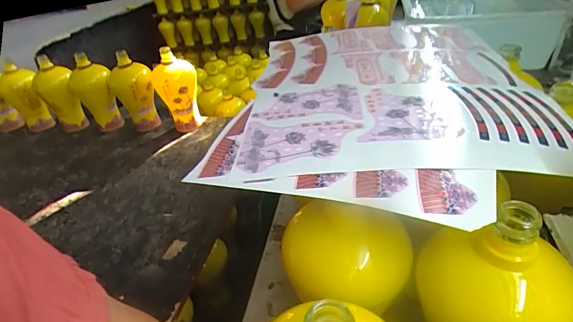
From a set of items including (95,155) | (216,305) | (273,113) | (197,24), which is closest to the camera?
(273,113)

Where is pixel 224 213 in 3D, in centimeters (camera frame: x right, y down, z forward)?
(-12.1, 10.3, 72.1)

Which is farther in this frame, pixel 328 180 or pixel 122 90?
pixel 122 90

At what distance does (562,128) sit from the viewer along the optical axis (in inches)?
13.08

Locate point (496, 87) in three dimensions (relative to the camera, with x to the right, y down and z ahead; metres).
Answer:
(0.223, -0.078, 0.394)

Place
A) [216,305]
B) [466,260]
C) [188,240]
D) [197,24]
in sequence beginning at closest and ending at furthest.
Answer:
[466,260]
[188,240]
[216,305]
[197,24]

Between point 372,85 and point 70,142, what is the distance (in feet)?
2.783

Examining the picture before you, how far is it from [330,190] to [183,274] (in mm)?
409

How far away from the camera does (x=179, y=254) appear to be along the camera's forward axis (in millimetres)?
638

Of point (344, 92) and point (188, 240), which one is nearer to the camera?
point (344, 92)

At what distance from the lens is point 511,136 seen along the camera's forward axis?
0.318 m

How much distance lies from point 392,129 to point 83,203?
686mm

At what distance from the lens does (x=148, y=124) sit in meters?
0.963

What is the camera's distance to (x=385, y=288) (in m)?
0.296

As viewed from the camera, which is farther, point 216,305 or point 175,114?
point 175,114

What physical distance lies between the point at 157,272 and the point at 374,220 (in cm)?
45.9

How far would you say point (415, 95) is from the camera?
39.7 cm

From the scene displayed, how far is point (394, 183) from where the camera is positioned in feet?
0.907

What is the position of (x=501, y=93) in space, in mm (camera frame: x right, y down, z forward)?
(223, -70, 386)

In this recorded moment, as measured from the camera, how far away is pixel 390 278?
29.1cm

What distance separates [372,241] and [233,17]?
5.336 feet

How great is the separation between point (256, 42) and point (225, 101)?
673mm

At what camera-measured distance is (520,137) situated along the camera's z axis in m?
0.318
